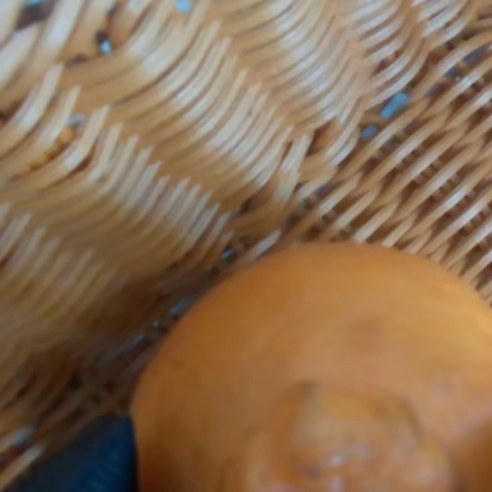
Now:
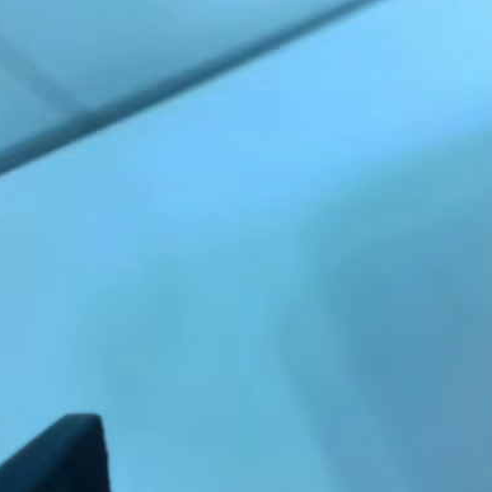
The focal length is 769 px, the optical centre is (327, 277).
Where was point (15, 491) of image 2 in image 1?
on the gripper
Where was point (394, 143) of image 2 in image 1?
out of view
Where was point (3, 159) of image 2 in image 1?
out of view
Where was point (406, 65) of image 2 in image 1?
out of view
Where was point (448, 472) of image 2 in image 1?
out of view
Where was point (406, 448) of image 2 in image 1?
out of view
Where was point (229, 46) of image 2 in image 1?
out of view
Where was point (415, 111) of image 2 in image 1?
out of view
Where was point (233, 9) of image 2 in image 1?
out of view
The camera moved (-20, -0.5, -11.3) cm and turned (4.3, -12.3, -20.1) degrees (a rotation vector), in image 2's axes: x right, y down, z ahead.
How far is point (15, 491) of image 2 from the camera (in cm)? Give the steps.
Same point in image 1: it moves with the camera, so can't triangulate
Depth by eye ≈ 9.5 cm
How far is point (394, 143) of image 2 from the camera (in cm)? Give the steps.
Same point in image 1: out of view, so can't triangulate
Depth by eye ≈ 32.8 cm
